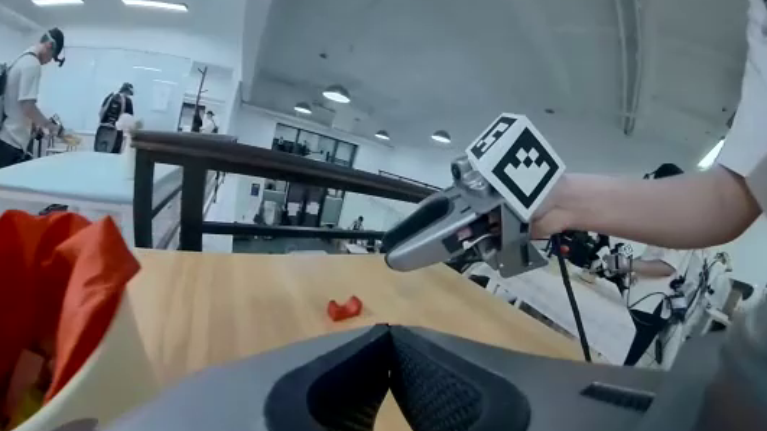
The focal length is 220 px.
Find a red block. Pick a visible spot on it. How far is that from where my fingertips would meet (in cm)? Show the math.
Where the fingertips would meet: pixel (402, 318), depth ≈ 11.0 cm
Red block: pixel (344, 307), depth ≈ 40.1 cm
Ahead = object depth - fingertip depth = 40.1 - 11.0 = 29.1 cm
Right of the fingertips ≈ -9.1 cm
Down from the fingertips ≈ 11.9 cm
Distance = √(ahead² + right² + down²) = √(29.1² + (-9.1)² + 11.9²) = 32.7 cm
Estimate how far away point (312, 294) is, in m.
0.441
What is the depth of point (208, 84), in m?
3.191
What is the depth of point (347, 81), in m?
4.668
